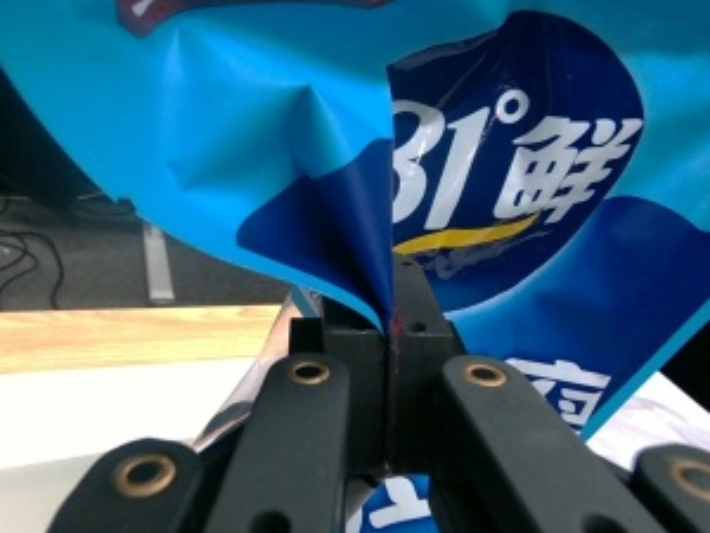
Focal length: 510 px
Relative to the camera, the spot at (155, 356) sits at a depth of forty-two centimetres.
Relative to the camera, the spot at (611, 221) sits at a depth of fourteen centimetres.
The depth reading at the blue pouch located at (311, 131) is eight centimetres.
